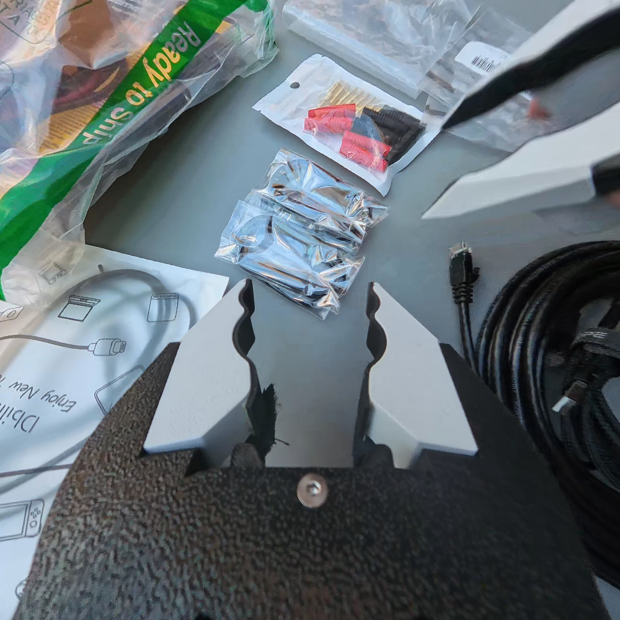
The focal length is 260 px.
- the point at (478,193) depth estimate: 4.4 inches
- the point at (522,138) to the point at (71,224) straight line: 12.1 inches
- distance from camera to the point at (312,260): 6.6 inches
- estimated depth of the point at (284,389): 6.5 inches
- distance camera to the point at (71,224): 6.2 inches
